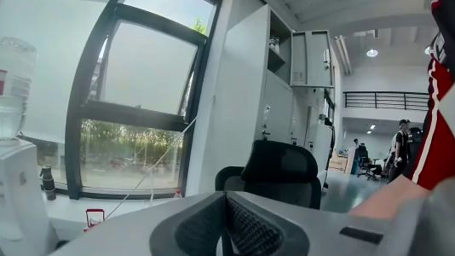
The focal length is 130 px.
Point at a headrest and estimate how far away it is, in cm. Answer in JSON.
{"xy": [274, 161], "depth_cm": 49.7}
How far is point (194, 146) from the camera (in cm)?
106.7
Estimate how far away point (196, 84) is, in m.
1.12
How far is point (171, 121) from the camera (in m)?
1.05
